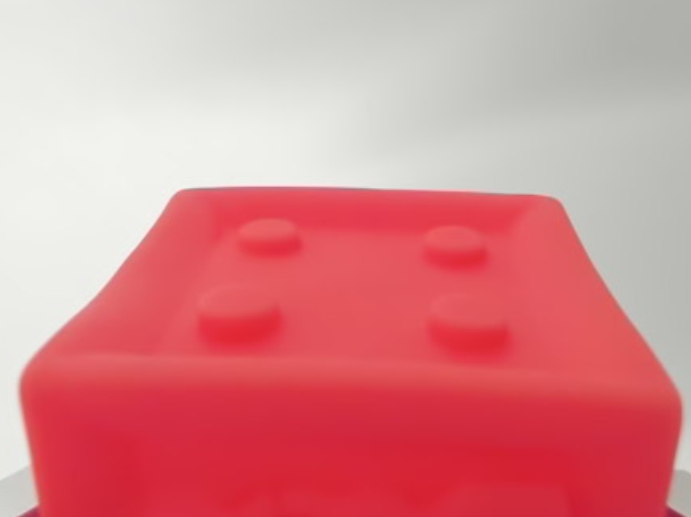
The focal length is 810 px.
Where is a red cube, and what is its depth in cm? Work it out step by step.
Location: (319, 385)
Edges: (23, 386), (672, 386)
Size in pixels = 672 - 23 = 649 px
Physical size: about 5.5 cm
Depth = focal length * physical size / size in pixels = 810 * 5.5 / 649 = 6.9 cm
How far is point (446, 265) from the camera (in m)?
0.089
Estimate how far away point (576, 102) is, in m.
0.252
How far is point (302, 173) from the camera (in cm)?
25.9
